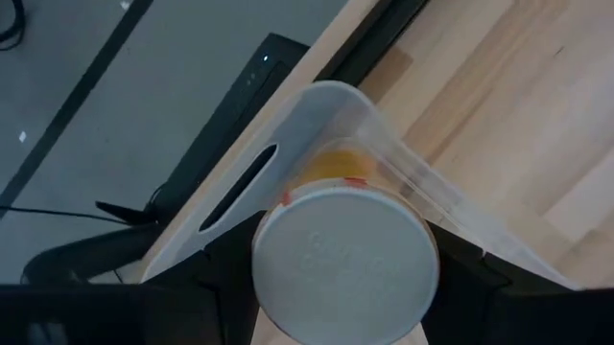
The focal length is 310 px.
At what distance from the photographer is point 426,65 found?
0.603ft

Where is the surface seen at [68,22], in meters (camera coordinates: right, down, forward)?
(-0.955, -0.608, 1.219)

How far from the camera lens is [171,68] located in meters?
1.13

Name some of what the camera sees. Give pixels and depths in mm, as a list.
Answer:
- orange medicine bottle (341, 254): 71 mm

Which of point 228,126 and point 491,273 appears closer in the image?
point 491,273

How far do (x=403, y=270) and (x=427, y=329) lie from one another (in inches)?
1.02

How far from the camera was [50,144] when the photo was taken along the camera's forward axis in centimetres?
124.3

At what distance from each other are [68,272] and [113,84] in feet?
3.96

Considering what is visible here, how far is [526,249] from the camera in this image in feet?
0.57

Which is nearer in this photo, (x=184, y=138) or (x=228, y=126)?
(x=228, y=126)

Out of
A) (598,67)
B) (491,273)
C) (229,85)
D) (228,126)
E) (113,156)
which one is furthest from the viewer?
(113,156)

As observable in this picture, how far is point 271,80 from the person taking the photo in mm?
561

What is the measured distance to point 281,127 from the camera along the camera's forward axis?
5.10 inches

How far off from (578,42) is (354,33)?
123 millimetres

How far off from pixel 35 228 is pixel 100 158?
1.385ft

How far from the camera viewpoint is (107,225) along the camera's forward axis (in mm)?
1185

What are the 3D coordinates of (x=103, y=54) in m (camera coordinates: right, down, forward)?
(-0.797, -0.470, 1.188)

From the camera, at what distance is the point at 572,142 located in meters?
0.17
